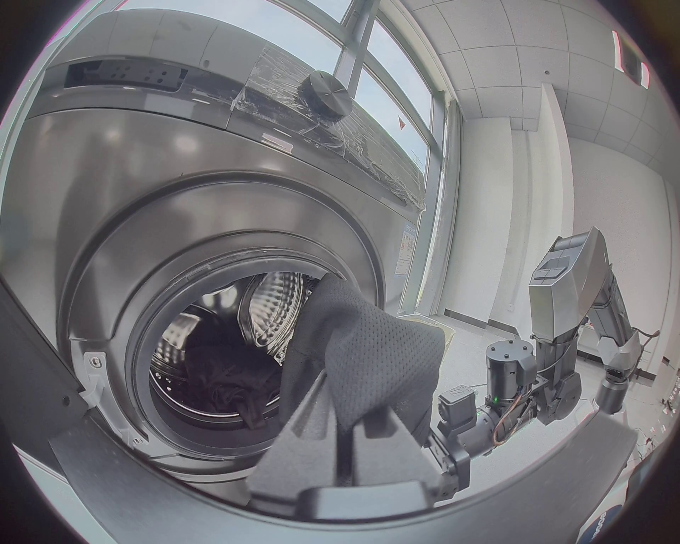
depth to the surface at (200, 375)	31.0 centimetres
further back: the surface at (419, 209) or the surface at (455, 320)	The surface at (455, 320)
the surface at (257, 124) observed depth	11.7 centimetres
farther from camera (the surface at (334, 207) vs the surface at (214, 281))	The surface at (334, 207)
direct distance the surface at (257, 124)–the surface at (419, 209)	33.3 centimetres
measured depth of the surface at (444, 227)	194.1 centimetres
